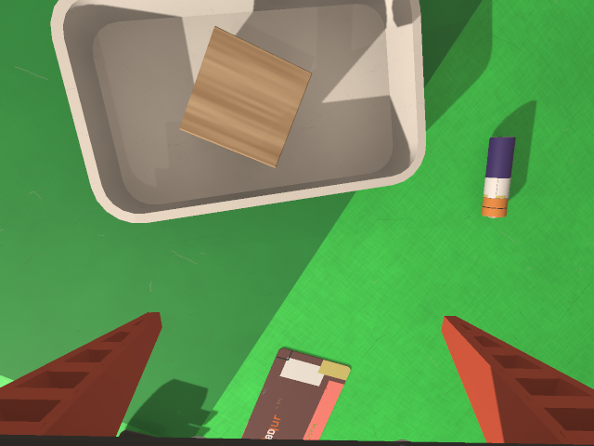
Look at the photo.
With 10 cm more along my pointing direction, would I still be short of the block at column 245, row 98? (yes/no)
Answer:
no
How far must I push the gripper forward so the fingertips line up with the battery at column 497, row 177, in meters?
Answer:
roughly 0.113 m
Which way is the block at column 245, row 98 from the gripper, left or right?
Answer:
left
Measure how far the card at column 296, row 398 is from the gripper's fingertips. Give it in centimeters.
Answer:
roughly 14.3 cm
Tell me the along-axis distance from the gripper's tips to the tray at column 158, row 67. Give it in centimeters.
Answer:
roughly 9.6 cm
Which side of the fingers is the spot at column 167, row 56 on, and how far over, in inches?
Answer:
left 2.8 in
